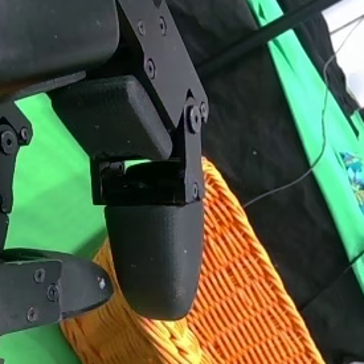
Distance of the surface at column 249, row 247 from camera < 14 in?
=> No
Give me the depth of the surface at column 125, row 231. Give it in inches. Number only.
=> 5.6
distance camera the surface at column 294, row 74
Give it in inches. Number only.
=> 35.6
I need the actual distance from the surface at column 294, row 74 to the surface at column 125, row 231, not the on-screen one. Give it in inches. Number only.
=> 32.0
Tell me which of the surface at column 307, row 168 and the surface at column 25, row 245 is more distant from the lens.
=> surface at column 307, row 168
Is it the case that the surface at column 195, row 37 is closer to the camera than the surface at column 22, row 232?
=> No
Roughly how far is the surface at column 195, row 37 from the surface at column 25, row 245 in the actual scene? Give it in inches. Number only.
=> 24.8
